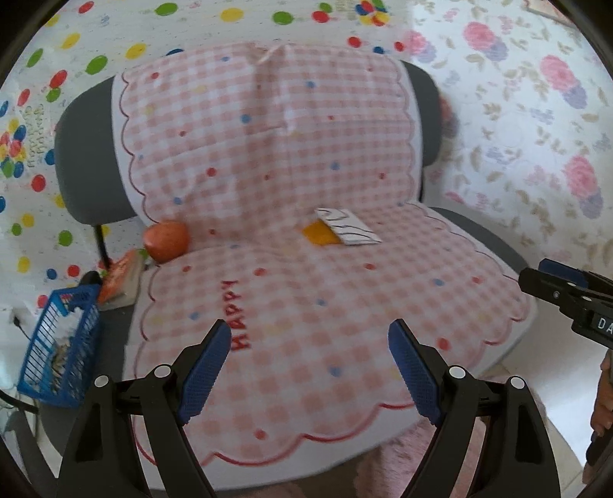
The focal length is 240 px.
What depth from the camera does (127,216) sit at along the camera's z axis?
32.9 cm

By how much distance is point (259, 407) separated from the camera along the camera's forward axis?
16.4cm

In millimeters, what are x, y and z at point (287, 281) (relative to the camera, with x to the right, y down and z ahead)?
(-23, 40, 287)

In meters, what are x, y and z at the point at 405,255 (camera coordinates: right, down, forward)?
(0.151, 0.009, 0.341)

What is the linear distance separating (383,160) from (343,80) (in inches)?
7.12

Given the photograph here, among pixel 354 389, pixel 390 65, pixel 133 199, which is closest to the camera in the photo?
pixel 354 389

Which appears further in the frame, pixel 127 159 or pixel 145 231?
pixel 145 231

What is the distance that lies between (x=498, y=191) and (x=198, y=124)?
28.98 inches

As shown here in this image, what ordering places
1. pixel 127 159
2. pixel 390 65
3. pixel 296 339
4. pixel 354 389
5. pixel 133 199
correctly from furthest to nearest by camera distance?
1. pixel 390 65
2. pixel 133 199
3. pixel 127 159
4. pixel 296 339
5. pixel 354 389

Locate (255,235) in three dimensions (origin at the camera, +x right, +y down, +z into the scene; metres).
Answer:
(-0.092, -0.024, 0.423)

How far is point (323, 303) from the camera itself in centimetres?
25.8

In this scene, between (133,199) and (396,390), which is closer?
(396,390)

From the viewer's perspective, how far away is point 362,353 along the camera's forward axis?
204 mm

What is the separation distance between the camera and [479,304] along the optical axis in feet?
0.823

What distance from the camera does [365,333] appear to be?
21.9 cm

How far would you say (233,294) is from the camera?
0.274 metres

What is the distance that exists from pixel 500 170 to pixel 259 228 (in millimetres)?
656

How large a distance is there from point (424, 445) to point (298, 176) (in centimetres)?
42.5

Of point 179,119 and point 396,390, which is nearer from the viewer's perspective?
point 396,390

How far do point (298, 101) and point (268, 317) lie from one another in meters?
0.332

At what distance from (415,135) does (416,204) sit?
0.529 feet

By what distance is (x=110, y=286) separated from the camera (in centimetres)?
26.4

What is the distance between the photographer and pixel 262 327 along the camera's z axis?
0.230m
